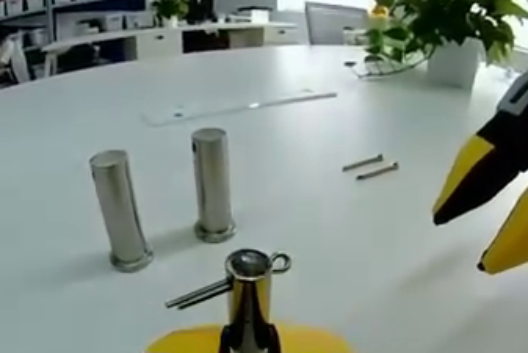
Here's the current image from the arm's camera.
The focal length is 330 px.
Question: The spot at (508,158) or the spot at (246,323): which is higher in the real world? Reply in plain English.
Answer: The one that's higher is the spot at (508,158).

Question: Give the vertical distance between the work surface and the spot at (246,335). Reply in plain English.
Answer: The spot at (246,335) is 3.2 cm above the work surface.

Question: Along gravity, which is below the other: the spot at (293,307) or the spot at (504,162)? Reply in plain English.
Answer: Of the spot at (293,307) and the spot at (504,162), the spot at (293,307) is lower.

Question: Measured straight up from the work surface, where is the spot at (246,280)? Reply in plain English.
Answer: Relative to the work surface, the height of the spot at (246,280) is 5.9 cm.

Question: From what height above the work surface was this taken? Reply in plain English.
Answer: The lens's height over the work surface is 12.8 cm.

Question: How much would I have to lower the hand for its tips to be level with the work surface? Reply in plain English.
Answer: The fingertips are 2.2 cm off the work surface.

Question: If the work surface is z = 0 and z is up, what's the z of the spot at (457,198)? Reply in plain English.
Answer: Relative to the work surface, the height of the spot at (457,198) is 5.5 cm.

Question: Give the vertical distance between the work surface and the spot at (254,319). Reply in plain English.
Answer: The spot at (254,319) is 4.1 cm above the work surface.

